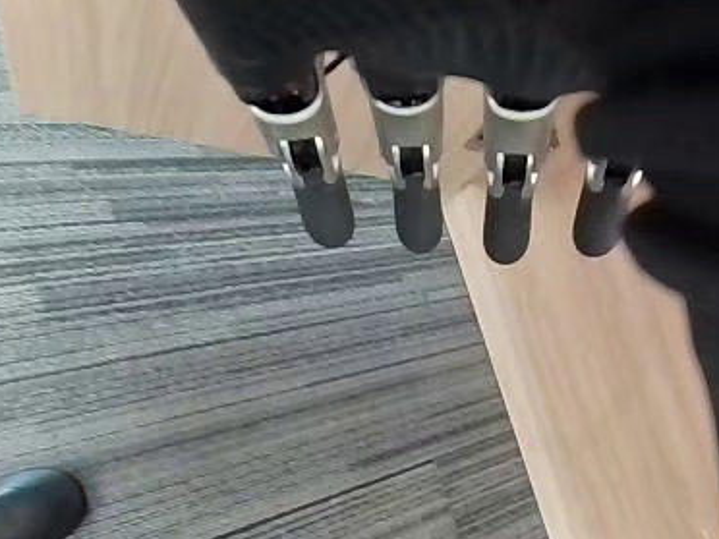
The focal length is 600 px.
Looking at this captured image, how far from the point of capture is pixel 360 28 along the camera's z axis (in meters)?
0.088

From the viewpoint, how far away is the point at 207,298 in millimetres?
559

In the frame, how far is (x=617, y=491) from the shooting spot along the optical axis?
1.788ft

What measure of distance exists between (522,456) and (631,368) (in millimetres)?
159

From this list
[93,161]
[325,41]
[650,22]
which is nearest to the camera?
[650,22]

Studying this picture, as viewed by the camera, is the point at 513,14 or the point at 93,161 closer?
the point at 513,14

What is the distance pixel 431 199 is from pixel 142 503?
404 millimetres

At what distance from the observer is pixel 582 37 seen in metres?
0.065

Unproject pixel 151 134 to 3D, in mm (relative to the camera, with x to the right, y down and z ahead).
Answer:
(-169, -108, 558)

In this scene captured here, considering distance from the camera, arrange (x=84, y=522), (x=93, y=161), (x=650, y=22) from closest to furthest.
1. (x=650, y=22)
2. (x=84, y=522)
3. (x=93, y=161)

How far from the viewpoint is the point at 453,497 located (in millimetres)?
563

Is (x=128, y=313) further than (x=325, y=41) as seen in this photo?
Yes

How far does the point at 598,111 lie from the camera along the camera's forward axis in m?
0.069

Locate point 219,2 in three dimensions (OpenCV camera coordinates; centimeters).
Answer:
(-1.8, -3.4, 9.1)

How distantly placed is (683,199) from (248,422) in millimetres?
505

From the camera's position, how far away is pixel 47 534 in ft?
1.431

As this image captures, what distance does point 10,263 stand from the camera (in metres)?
0.520

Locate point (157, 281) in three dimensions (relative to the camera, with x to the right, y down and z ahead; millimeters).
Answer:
(-170, 13, 551)

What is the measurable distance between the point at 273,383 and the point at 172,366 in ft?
0.275

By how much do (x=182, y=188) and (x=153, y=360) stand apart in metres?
0.161

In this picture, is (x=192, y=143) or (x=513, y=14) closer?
(x=513, y=14)

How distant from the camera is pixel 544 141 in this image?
0.155m

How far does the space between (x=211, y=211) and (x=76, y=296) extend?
0.449ft
